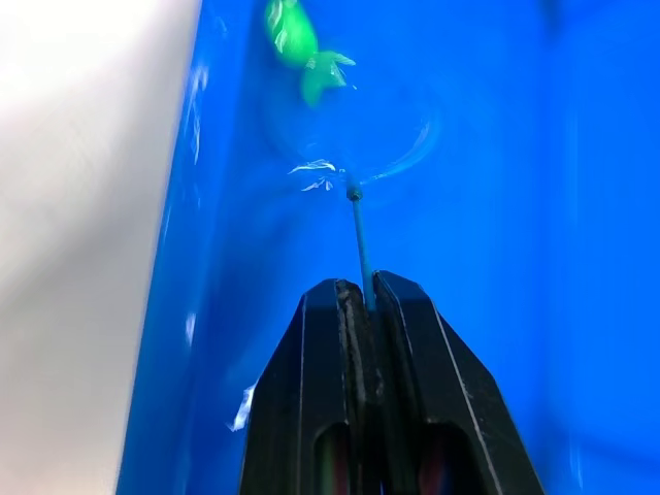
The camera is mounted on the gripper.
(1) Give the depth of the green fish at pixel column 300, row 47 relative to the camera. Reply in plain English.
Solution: I'd say 146 mm.
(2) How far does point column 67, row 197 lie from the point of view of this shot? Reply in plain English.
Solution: 135 mm.
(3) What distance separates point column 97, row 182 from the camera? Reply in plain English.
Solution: Depth: 138 mm.
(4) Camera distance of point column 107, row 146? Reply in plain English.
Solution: The depth is 141 mm.
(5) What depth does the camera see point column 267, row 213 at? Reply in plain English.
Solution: Approximately 140 mm.
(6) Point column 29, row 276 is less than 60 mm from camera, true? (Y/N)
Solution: N
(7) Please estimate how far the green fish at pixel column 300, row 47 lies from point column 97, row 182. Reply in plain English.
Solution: I get 86 mm.
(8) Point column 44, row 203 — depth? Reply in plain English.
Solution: I'd say 133 mm.
